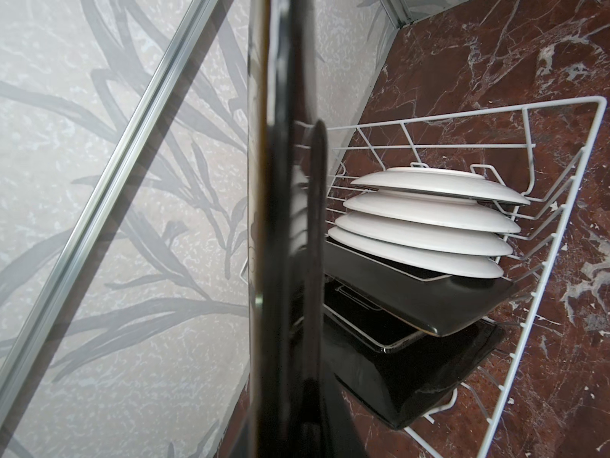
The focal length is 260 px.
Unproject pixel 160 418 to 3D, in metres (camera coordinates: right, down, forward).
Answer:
(-0.300, 0.366, 0.524)

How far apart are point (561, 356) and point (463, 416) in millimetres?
120

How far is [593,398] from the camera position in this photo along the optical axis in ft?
0.821

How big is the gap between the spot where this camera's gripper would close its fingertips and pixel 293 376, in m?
0.043

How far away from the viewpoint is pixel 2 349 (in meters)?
0.364

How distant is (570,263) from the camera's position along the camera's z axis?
0.294m

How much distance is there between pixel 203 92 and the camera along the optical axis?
46.2cm

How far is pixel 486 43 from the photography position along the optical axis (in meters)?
0.468

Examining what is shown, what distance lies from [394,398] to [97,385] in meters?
0.526

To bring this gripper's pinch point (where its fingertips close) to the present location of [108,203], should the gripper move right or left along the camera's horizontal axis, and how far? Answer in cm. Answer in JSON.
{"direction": "left", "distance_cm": 28.9}

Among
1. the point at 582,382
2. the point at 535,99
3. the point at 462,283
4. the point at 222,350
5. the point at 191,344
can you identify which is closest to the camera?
the point at 462,283

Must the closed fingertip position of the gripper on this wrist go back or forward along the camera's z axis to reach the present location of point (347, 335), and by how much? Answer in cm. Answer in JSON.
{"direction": "forward", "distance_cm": 13.2}

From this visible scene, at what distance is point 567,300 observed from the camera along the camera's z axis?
0.934ft

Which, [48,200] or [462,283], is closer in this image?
[462,283]

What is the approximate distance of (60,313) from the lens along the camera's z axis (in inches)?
15.60

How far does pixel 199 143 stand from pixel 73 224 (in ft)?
0.759

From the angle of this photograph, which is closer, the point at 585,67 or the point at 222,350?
the point at 585,67

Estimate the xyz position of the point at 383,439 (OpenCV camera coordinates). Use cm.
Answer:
(10.8, 26.9, 35.5)

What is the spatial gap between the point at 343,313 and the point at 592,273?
273 mm

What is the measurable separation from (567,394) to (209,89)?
623 mm

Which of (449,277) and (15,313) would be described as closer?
(449,277)

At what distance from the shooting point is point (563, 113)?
0.349m

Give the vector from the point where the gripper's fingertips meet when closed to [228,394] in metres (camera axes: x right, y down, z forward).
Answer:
(-0.181, 0.321, 0.520)

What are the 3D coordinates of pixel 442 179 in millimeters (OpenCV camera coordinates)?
(137, -46, 259)

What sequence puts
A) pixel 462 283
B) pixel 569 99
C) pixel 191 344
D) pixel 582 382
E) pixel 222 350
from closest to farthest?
pixel 462 283
pixel 582 382
pixel 569 99
pixel 191 344
pixel 222 350

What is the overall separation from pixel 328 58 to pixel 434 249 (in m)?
0.544

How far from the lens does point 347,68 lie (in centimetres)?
64.5
